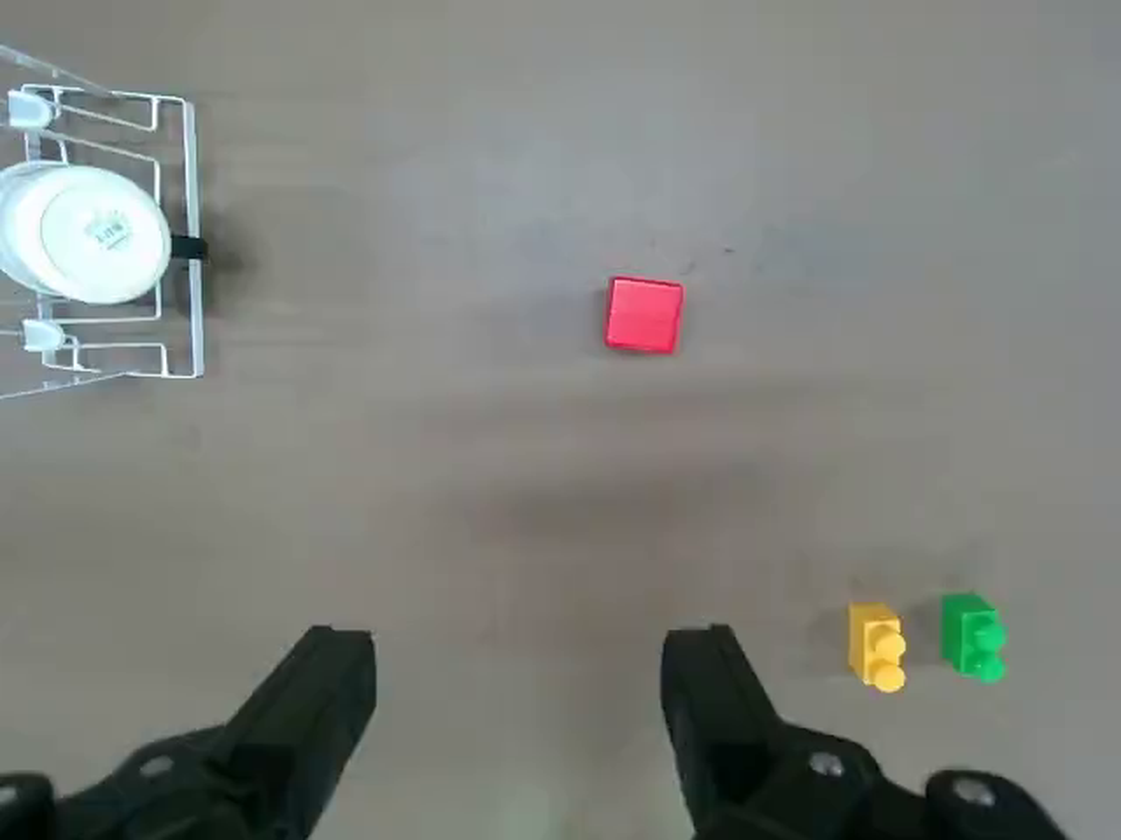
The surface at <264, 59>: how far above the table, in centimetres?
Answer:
0 cm
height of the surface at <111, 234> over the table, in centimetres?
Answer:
12 cm
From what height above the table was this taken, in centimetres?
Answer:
59 cm
